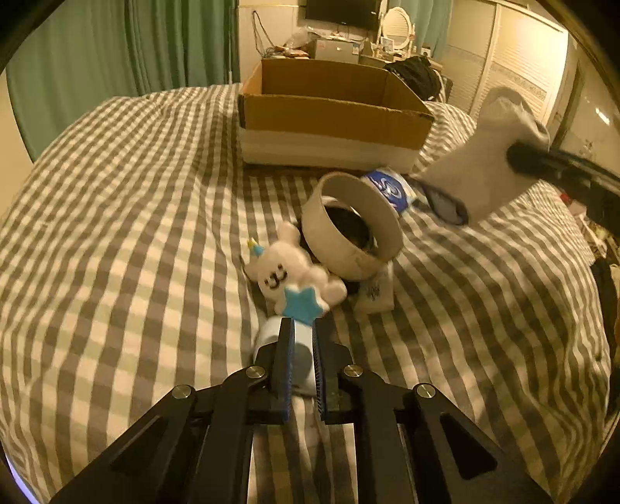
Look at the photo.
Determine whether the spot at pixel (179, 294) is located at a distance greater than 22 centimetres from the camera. no
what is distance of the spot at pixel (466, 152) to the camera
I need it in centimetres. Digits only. 11.9
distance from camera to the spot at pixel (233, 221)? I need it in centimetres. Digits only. 21.5
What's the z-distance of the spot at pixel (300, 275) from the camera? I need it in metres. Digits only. 0.154
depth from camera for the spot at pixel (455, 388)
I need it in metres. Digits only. 0.108
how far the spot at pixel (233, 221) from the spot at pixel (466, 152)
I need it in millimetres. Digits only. 203
